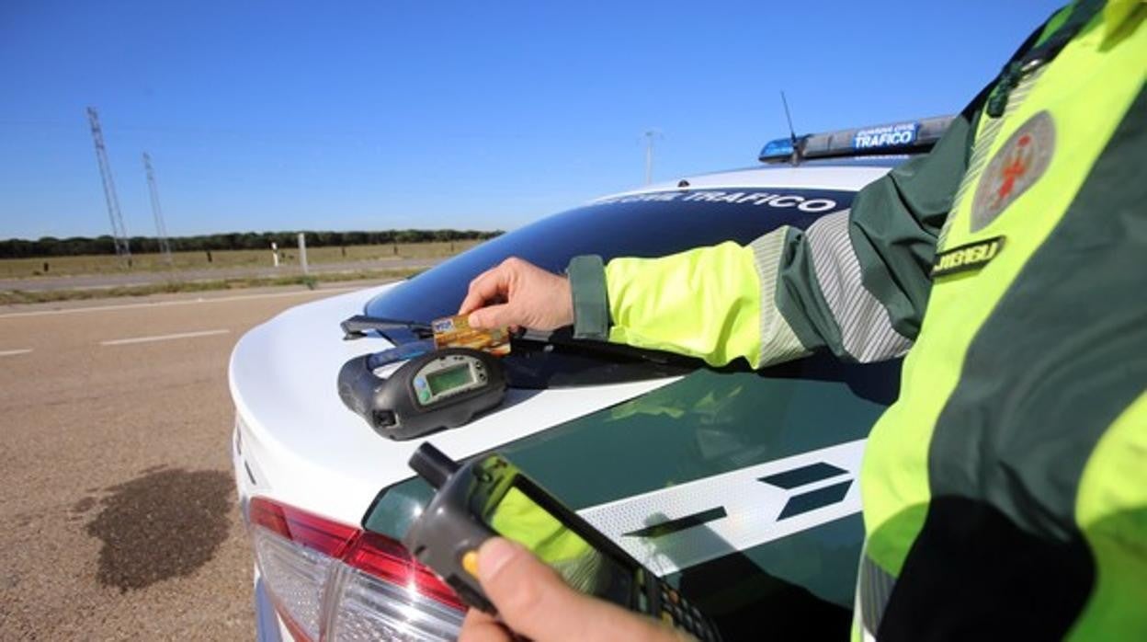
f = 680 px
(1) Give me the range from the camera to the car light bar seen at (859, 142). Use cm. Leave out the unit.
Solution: 214.5
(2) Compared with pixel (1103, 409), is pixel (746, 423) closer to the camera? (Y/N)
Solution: N
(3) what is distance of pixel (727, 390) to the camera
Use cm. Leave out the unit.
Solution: 106.2
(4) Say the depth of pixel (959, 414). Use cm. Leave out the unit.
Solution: 61.7
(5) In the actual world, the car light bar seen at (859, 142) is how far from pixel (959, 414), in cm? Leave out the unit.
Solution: 174.8
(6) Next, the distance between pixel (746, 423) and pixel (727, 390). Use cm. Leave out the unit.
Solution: 6.9
